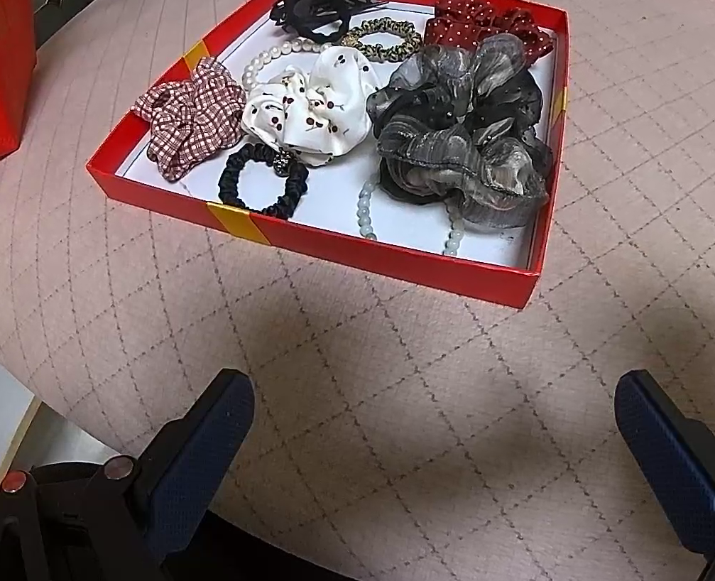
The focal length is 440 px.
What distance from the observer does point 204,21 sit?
1.200 feet

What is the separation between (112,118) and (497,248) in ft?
1.03

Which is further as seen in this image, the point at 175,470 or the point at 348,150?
the point at 348,150

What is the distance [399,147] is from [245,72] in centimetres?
17.3

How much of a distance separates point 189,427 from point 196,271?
142 millimetres

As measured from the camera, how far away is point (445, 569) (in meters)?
0.15

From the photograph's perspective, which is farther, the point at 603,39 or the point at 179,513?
the point at 603,39

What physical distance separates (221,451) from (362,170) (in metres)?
0.17

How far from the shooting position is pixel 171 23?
0.38 m

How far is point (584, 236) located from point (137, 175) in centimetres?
27.2

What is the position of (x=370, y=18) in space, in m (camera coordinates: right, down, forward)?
(0.002, -0.223, 0.312)

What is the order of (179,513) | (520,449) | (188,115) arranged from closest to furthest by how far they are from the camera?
1. (179,513)
2. (520,449)
3. (188,115)

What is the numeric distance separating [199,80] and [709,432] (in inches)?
11.92

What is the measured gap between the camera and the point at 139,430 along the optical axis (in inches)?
7.45

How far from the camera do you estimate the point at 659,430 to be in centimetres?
7.3

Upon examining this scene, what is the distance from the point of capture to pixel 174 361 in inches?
7.83

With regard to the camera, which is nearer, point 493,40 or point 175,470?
point 175,470

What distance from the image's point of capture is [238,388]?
10.6cm

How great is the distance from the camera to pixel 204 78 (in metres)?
0.25

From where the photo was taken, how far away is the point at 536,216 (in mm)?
198

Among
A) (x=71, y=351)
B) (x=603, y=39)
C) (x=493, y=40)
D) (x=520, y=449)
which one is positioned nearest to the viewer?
(x=520, y=449)

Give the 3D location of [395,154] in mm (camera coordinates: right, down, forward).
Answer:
(15, -57, 176)

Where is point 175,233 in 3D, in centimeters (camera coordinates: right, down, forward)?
(-10.3, -2.9, 22.9)
